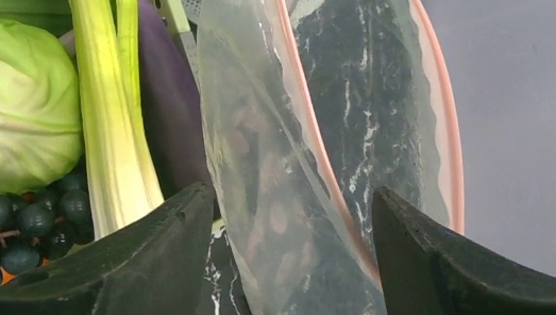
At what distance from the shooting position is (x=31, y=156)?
0.244m

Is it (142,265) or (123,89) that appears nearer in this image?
(142,265)

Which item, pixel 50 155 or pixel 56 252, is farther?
pixel 56 252

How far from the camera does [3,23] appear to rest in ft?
0.804

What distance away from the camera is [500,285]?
6.9 cm

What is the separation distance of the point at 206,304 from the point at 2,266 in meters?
0.208

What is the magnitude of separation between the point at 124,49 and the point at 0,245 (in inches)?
5.06

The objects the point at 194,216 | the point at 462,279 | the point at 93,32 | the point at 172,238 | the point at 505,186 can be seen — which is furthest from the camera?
the point at 505,186

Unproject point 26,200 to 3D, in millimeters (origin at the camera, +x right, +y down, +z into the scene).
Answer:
(-141, 24, 264)

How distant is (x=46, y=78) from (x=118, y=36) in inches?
1.99

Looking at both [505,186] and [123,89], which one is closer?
[123,89]

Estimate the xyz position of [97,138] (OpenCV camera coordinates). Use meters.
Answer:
(-0.099, -0.010, 0.255)

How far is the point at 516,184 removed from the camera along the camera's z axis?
598 mm

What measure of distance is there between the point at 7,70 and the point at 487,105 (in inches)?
23.10

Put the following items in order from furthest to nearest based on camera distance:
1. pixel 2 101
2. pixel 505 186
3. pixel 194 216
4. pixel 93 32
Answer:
pixel 505 186
pixel 93 32
pixel 2 101
pixel 194 216

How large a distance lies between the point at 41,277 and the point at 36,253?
0.212 meters

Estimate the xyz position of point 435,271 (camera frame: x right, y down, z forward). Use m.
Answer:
(0.028, 0.020, 0.082)

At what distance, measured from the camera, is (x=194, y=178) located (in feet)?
1.048

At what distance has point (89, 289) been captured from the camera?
0.225 feet

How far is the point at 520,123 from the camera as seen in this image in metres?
0.593

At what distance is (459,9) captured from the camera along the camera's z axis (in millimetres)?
668

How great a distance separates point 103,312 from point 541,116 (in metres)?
0.626

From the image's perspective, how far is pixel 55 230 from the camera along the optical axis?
273 millimetres
